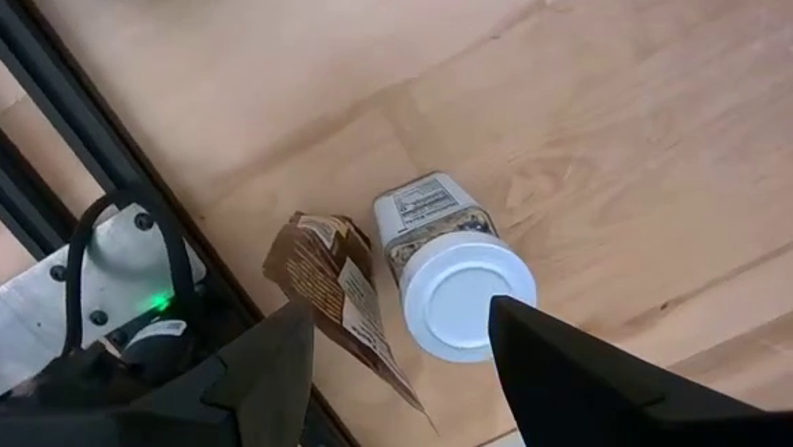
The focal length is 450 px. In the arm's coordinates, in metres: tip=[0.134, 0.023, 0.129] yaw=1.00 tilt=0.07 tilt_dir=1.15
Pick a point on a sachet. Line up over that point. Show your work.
Sachet: at (333, 294)
Going straight down, the gripper lands at: (357, 192)
Error right in the picture ≈ -0.015 m
Error up in the picture ≈ -0.013 m
Picture right, in the arm's axes = (cos(yaw), sin(yaw)) = (cos(1.00), sin(1.00)) = (0.540, 0.841)
Picture up, in the arm's axes = (-sin(yaw), cos(yaw)) = (-0.841, 0.540)
Move = error right * picture right + error up * picture up = -0.015 * (0.540, 0.841) + (-0.013) * (-0.841, 0.540) = (0.003, -0.020) m
Goal = tip + move = (0.134, 0.023) + (0.003, -0.020) = (0.137, 0.003) m
Distance to move = sqrt(0.003^2 + (-0.020)^2) = 0.02022 m
Lined up before the move (within 0.02 m)? 0.02022 >= 0.02, so no
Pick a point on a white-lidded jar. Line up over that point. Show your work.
White-lidded jar: at (452, 266)
Going straight down, the gripper lands at: (357, 192)
Error right in the picture ≈ 0.023 m
Error up in the picture ≈ -0.001 m
Picture right, in the arm's axes = (cos(yaw), sin(yaw)) = (cos(1.00), sin(1.00)) = (0.540, 0.841)
Picture up, in the arm's axes = (-sin(yaw), cos(yaw)) = (-0.841, 0.540)
Move = error right * picture right + error up * picture up = 0.023 * (0.540, 0.841) + (-0.001) * (-0.841, 0.540) = (0.013, 0.019) m
Goal = tip + move = (0.134, 0.023) + (0.013, 0.019) = (0.147, 0.042) m
Distance to move = sqrt(0.013^2 + 0.019^2) = 0.023 m
Lined up before the move (within 0.02 m)? 0.023 >= 0.02, so no
